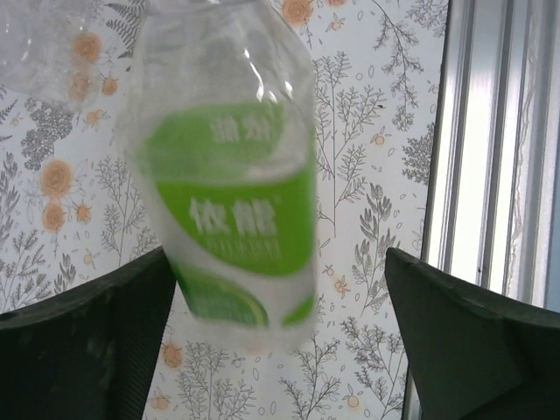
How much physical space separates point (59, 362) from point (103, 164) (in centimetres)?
32.7

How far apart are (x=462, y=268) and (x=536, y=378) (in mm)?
238

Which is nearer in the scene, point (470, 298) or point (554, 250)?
point (470, 298)

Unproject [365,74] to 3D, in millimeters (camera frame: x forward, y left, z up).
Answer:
(309, -80, 123)

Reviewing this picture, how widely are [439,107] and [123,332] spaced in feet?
0.969

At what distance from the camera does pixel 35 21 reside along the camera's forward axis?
398 millimetres

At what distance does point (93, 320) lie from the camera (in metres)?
0.086

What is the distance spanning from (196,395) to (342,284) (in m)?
0.171

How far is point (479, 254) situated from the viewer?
277mm

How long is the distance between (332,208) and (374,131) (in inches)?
3.04

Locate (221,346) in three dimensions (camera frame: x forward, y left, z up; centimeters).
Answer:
(31.5, 5.1, -12.6)

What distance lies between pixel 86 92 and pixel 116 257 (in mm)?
186

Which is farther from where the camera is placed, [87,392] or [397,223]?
[397,223]

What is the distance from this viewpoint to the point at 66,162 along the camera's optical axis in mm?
370

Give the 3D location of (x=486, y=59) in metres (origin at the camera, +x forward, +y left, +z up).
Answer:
(0.289, -0.178, 0.129)

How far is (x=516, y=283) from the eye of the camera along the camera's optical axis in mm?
269

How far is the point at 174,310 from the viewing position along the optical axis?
0.327 meters

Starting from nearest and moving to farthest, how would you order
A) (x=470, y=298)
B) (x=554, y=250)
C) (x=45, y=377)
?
(x=45, y=377)
(x=470, y=298)
(x=554, y=250)

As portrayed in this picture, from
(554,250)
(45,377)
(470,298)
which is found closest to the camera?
(45,377)

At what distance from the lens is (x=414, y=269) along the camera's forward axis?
118 millimetres

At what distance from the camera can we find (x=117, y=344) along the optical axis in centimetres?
9.7

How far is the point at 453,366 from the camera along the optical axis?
0.308ft

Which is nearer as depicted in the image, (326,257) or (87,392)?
(87,392)
